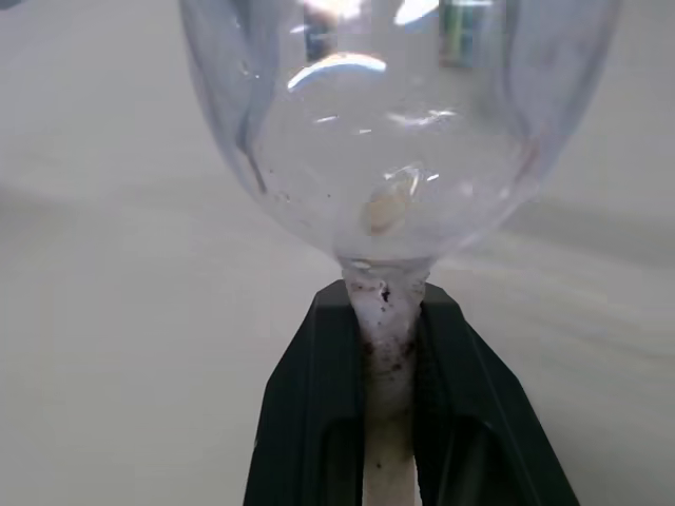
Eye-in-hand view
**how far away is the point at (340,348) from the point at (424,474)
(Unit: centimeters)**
Close to 2.6 cm.

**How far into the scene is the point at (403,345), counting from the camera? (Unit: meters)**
It's about 0.072 m away.

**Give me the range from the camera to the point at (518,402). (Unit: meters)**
0.062 m.

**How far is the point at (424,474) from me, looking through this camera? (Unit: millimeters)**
Close to 68 mm.

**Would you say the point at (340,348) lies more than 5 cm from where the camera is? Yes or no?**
Yes

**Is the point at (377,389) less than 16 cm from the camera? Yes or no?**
Yes

